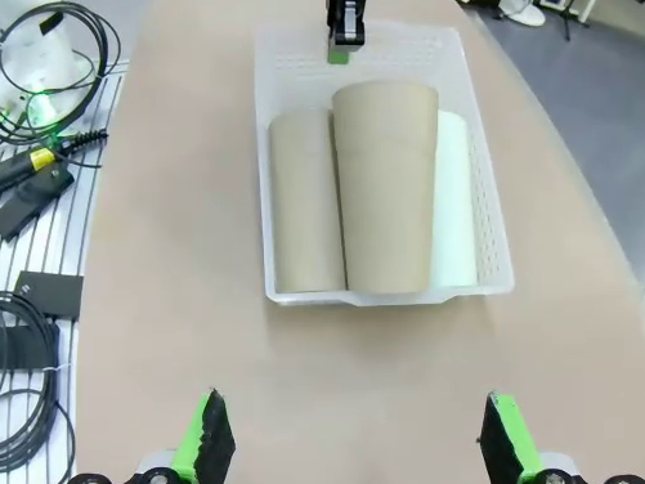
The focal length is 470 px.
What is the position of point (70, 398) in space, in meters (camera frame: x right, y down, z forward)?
(-0.308, 0.182, 0.487)

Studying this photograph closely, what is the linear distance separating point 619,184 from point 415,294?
6.614 feet

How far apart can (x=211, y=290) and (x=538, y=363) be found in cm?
32.3

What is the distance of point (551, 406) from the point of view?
38.8cm

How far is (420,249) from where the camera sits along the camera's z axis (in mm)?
343

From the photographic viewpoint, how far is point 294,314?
0.42 m

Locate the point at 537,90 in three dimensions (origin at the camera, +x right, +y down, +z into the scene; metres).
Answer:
(1.105, -0.807, 2.181)

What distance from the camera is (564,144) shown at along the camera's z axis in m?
1.96

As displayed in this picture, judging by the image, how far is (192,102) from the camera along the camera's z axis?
575mm

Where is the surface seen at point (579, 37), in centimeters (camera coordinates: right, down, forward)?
(174.0, -144.5, 267.8)

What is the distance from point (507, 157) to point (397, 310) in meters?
0.28

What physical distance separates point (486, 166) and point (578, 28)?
126.90 inches

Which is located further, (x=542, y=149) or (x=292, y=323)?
(x=542, y=149)

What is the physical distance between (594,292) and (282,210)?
357 mm

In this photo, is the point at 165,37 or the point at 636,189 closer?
the point at 165,37

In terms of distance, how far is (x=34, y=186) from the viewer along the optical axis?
640 millimetres

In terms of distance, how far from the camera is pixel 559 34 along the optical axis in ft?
8.66

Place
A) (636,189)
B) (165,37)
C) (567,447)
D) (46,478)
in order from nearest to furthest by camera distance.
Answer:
1. (567,447)
2. (46,478)
3. (165,37)
4. (636,189)

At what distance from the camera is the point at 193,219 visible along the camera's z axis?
0.47 m

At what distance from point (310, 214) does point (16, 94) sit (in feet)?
2.04

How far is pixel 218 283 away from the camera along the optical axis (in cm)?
43.3

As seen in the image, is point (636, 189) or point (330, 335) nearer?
point (330, 335)

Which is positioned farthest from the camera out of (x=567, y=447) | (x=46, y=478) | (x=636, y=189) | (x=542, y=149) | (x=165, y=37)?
(x=636, y=189)
